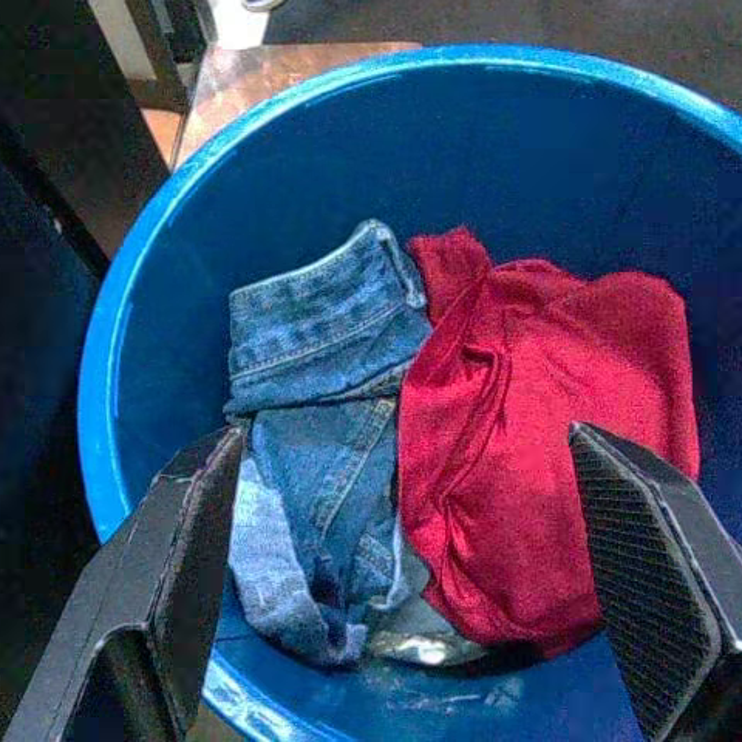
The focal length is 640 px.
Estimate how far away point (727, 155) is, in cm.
27.4
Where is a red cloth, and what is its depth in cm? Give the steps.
Location: (535, 348)
Edges: (536, 644), (559, 269)
Apparent size = √((559 − 536)² + (644 − 269)²) = 376 px
True size ≈ 21.1 cm
Depth = focal length × true size ÷ apparent size = 640 × 21.1 ÷ 376 = 35.9 cm
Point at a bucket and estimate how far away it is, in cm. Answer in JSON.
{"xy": [585, 163], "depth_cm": 32.6}
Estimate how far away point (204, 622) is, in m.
0.088
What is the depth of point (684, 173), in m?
0.294
